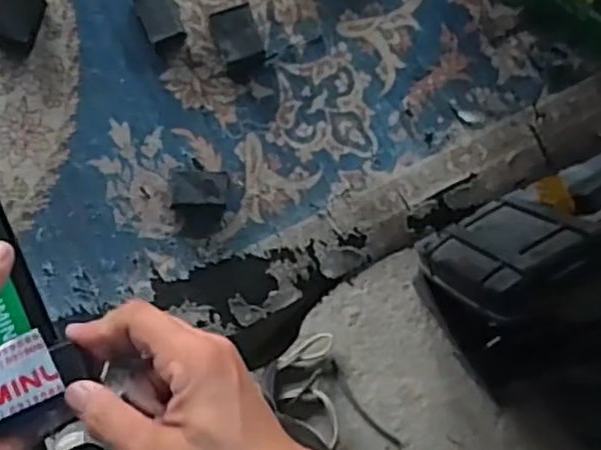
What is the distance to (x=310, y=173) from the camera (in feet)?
1.771

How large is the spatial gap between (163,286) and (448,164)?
23.8 centimetres

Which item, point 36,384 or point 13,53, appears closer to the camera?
point 36,384

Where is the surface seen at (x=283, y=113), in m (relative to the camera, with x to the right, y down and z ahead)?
(-0.014, -0.088, 0.542)

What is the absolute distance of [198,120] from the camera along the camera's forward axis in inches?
21.03

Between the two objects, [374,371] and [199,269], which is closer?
[199,269]

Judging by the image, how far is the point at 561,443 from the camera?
4.490 feet

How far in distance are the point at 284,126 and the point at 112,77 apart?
14.0cm

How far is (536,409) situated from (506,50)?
0.952 metres

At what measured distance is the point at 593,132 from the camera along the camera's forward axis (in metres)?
0.572

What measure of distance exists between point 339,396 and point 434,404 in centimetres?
17.9

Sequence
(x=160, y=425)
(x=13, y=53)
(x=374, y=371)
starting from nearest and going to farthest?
1. (x=160, y=425)
2. (x=13, y=53)
3. (x=374, y=371)

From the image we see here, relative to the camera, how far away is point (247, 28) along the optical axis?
515 millimetres

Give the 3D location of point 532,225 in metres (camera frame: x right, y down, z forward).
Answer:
(0.309, -0.002, 0.977)

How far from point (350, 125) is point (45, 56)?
0.800ft

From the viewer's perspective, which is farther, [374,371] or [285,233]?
[374,371]

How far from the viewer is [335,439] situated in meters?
1.292

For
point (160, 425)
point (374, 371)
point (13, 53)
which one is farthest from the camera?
point (374, 371)

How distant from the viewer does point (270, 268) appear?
528 millimetres

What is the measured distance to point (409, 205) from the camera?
54.3cm

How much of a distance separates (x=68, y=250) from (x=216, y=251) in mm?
112

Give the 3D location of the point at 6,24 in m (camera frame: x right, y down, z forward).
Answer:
(-0.220, -0.150, 0.496)

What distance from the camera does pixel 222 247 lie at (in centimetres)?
52.7
